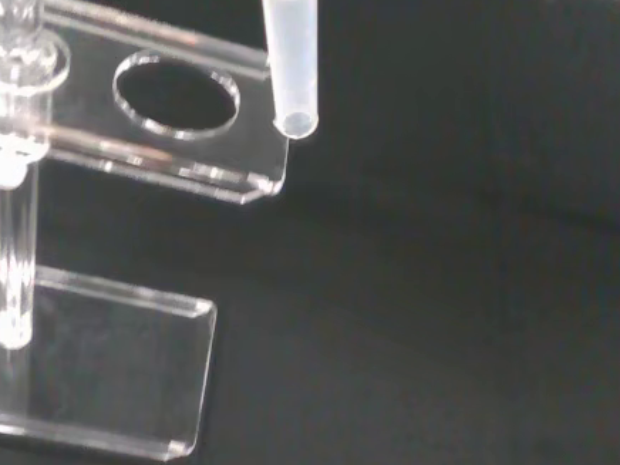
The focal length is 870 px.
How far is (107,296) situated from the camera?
1.553 ft

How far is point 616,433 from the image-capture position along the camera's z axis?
1.679 ft

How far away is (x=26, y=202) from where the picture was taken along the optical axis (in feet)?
1.168

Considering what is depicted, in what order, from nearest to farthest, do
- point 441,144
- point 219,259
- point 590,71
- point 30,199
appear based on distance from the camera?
point 30,199
point 219,259
point 441,144
point 590,71

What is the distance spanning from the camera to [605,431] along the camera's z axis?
510mm

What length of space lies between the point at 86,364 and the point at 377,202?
0.232 metres

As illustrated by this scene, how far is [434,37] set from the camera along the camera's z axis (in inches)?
28.88

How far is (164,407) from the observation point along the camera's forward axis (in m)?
0.438

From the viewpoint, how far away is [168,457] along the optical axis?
0.421 metres

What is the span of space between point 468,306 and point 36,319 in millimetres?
260

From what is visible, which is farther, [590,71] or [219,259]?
[590,71]

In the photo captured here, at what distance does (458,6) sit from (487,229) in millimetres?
266

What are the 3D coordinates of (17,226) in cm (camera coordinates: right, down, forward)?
(-12.3, -0.2, 36.4)

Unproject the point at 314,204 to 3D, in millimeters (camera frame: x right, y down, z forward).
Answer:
(3, -19, 567)

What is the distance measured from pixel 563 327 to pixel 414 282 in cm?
10.1

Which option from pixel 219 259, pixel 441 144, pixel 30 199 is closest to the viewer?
pixel 30 199

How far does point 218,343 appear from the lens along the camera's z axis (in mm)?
474

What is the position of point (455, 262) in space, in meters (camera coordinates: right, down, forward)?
(0.095, 0.020, 0.567)

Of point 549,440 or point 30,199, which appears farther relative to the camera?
point 549,440

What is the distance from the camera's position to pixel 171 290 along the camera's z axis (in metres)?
0.489

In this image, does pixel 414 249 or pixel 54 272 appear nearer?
pixel 54 272

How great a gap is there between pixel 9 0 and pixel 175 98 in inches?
13.28

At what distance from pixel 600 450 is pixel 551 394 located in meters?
0.041
